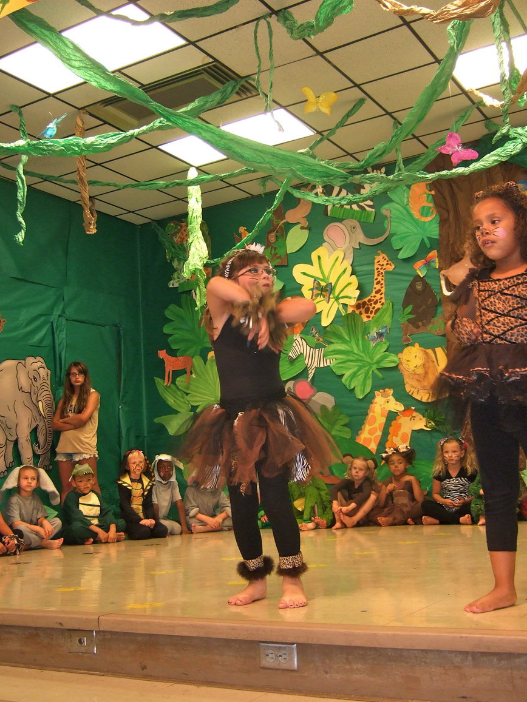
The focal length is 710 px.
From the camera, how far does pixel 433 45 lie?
437cm

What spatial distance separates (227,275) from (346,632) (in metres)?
1.24

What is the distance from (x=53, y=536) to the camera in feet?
17.8

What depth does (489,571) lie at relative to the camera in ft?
8.47

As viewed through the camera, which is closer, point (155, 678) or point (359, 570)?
point (155, 678)

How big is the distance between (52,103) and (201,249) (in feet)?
4.87

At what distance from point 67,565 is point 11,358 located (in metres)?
2.43

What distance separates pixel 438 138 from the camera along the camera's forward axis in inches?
223

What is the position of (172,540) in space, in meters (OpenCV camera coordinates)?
(-0.69, 1.43, 5.34)

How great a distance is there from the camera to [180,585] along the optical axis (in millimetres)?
2767

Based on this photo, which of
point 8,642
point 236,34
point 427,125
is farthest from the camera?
point 427,125

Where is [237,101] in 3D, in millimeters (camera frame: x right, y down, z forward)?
(-178, -1721, 4881)

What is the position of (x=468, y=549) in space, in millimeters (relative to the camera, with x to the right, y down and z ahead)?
(969, 939, 3359)

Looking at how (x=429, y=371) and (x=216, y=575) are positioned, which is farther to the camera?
(x=429, y=371)

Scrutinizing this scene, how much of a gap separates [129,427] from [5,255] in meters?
1.99

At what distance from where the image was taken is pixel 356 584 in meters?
2.49

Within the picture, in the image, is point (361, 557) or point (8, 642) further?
point (361, 557)

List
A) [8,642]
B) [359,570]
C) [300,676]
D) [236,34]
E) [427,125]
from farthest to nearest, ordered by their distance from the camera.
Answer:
[427,125], [236,34], [359,570], [8,642], [300,676]

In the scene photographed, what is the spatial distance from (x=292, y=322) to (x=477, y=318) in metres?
0.64

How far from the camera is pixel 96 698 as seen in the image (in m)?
1.82

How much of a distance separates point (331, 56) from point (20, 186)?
206 cm

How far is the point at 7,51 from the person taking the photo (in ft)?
13.6

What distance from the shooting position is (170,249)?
677 cm
